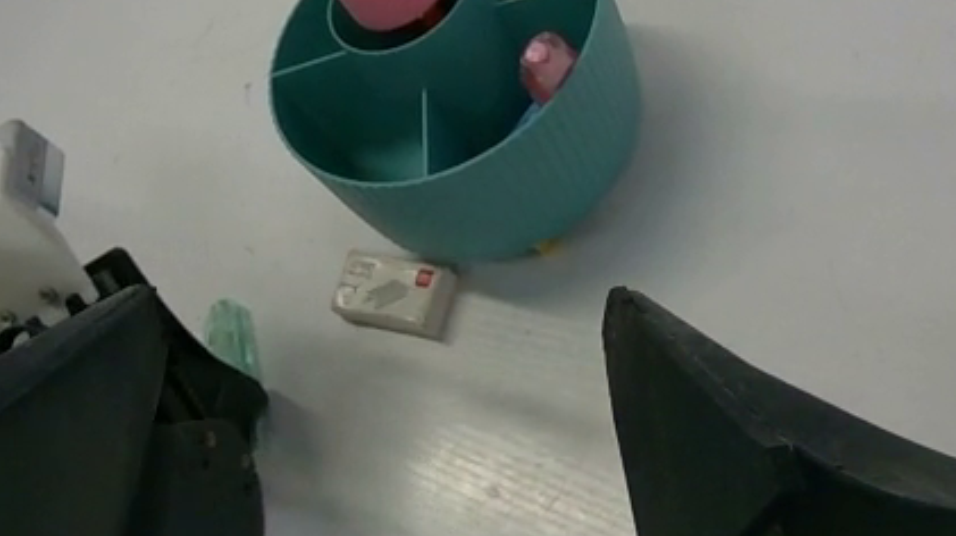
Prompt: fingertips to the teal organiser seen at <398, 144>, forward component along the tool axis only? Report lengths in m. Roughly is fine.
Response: 0.20 m

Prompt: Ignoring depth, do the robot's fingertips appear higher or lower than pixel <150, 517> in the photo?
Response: higher

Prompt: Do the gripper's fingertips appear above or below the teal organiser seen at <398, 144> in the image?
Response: below

